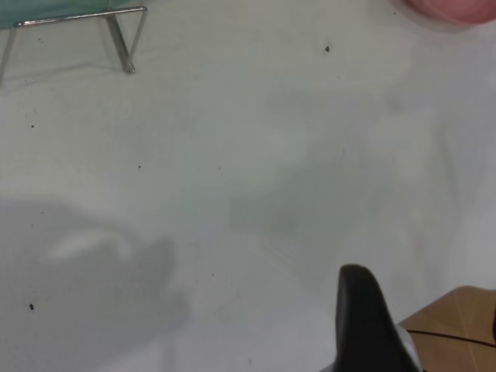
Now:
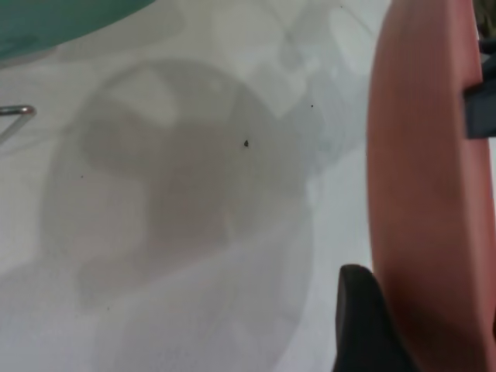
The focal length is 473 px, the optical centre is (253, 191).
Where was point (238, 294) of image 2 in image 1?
[330, 173]
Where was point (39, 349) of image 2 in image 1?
[190, 193]
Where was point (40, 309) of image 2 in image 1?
[189, 168]
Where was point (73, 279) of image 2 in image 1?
[208, 151]
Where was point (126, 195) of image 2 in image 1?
[239, 96]
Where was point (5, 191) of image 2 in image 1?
[162, 93]
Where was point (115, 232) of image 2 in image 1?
[233, 121]
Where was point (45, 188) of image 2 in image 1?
[186, 91]
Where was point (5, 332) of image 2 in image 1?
[169, 180]
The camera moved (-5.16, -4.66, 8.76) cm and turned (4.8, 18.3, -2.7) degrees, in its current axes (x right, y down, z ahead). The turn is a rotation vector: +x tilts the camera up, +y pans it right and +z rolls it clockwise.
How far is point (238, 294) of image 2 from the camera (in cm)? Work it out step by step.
Match in image 1: (330, 173)
Lens distortion: small
Corrected for the turn = (330, 173) rotated by (-4.8, -18.3, 2.7) degrees = (177, 213)
Parallax in y = 213 - 294 = -81 px
Pixels from centre = 213 - 191 = 22 px
Depth = (focal length * move down - pixels from centre * move ahead) / parallax = (473 * (-4.66) - 22 * 8.76) / (-81) = (-2204.18 - 192.72) / (-81) = -2396.9 / (-81) = 29.6 cm
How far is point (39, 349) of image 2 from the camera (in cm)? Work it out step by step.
Match in image 1: (190, 193)
Lens distortion: small
Corrected for the turn = (190, 193) rotated by (-4.8, -18.3, 2.7) degrees = (22, 228)
Parallax in y = 228 - 349 = -121 px
Pixels from centre = 228 - 191 = 37 px
Depth = (focal length * move down - pixels from centre * move ahead) / parallax = (473 * (-4.66) - 37 * 8.76) / (-121) = (-2204.18 - 324.12) / (-121) = -2528.3 / (-121) = 20.9 cm
